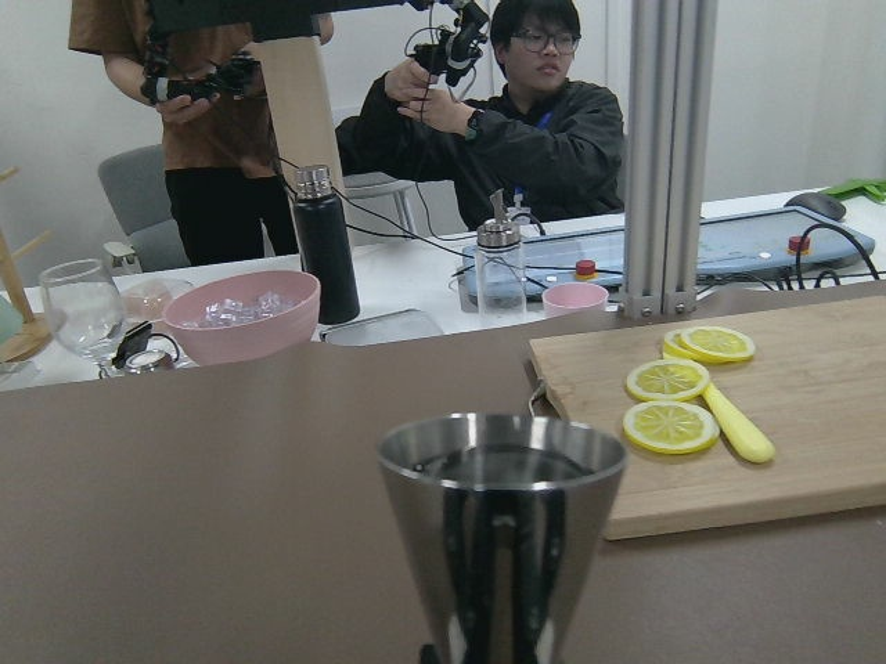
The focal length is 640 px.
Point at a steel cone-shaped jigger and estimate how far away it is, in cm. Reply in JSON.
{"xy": [503, 498], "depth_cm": 16.3}
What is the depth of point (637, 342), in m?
0.553
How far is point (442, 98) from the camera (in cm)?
128.9
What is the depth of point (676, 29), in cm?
51.6
